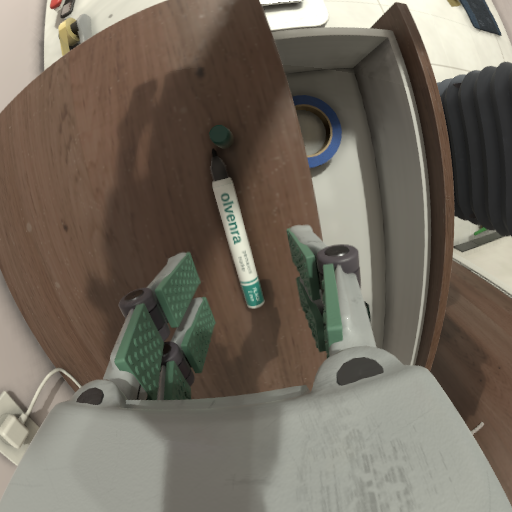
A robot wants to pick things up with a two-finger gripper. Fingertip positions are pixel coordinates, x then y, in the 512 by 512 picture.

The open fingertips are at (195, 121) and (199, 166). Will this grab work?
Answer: No

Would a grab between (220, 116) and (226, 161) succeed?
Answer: Yes

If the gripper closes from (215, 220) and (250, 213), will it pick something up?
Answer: Yes

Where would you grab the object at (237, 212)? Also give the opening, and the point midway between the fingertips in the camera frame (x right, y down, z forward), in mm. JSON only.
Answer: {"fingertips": [[215, 236], [258, 225]], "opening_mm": 39, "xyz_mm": [-17, -21, 208]}

